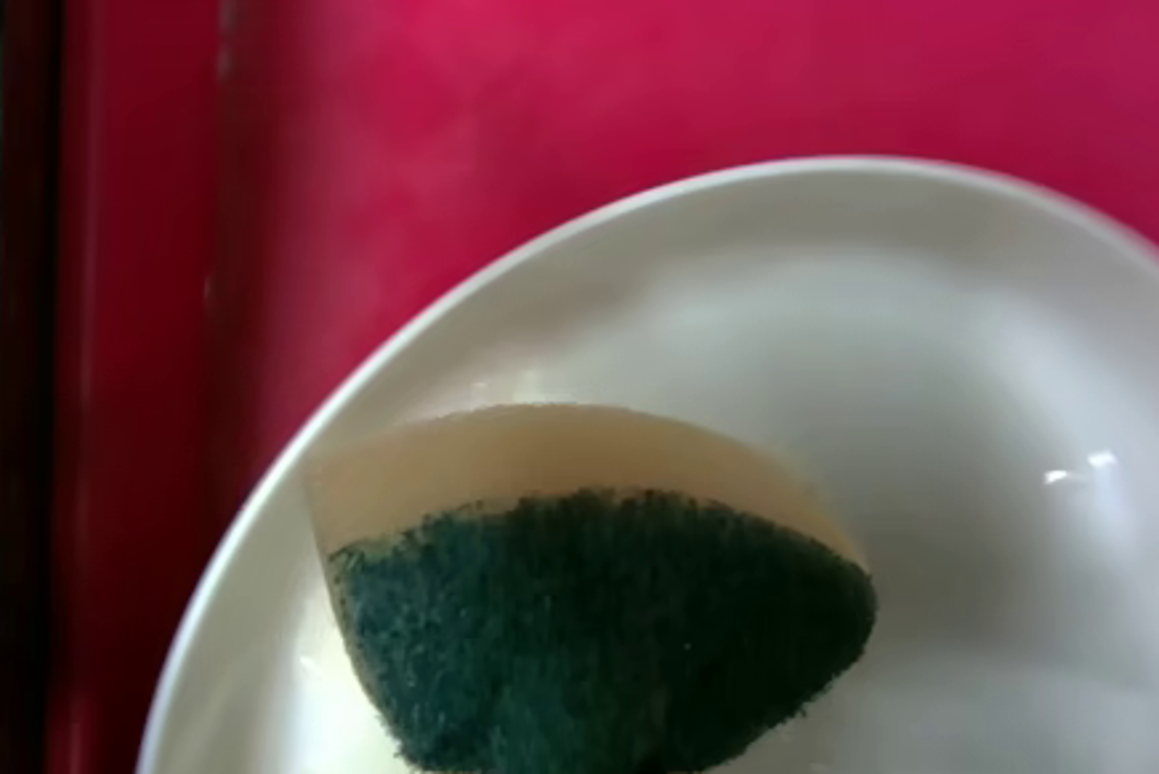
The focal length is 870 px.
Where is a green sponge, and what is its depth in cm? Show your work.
Location: (596, 629)
Endpoints: (399, 742), (747, 516)
Size in the image = √((747 − 399)² + (742 − 516)²) = 415 px
Real size ≈ 4.0 cm
Depth = focal length × real size ÷ size in the image = 870 × 4.0 ÷ 415 = 8.4 cm
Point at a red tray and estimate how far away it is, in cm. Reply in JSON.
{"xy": [426, 123], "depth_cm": 11.7}
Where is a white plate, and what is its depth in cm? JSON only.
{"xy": [886, 315], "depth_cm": 12.8}
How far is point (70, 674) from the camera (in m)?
0.107
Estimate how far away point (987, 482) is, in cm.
13.8
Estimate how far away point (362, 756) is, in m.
0.122
